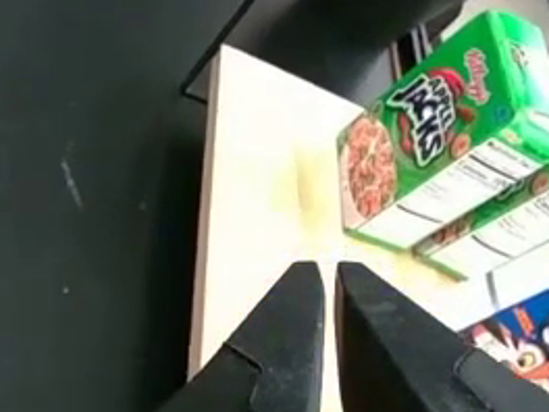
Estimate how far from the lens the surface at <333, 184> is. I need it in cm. I'd say 39.0cm.
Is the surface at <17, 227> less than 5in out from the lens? no
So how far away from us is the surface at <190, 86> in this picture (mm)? 426mm or so.
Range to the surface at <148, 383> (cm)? 31.7cm from the camera.
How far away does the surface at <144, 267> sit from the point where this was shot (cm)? 34.7cm or so.
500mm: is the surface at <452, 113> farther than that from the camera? no
